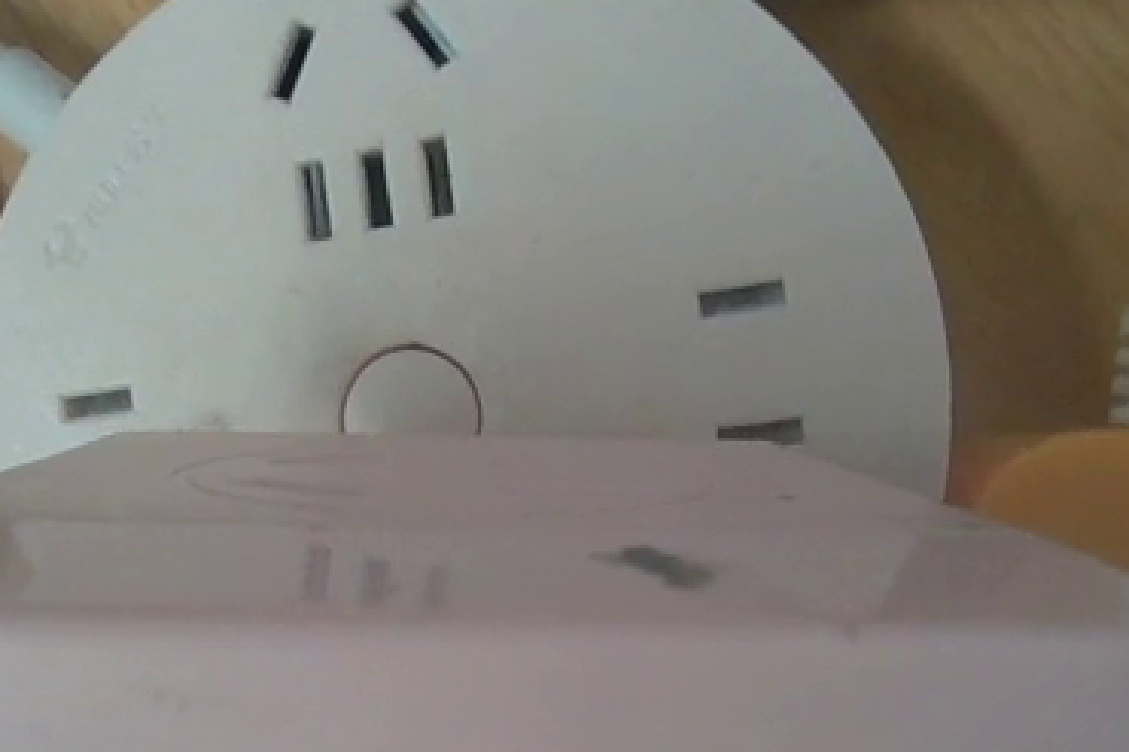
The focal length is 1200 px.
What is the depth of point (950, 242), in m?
0.131
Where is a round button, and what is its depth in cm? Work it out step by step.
Position in the image: (412, 391)
Edges: (348, 389), (476, 389)
Apparent span = 476 - 348 = 128 px
Real span: about 1.3 cm
Distance from the camera = focal length * real span / apparent span = 1200 * 1.3 / 128 = 12.2 cm
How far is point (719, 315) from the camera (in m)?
0.110
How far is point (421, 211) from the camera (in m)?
0.116
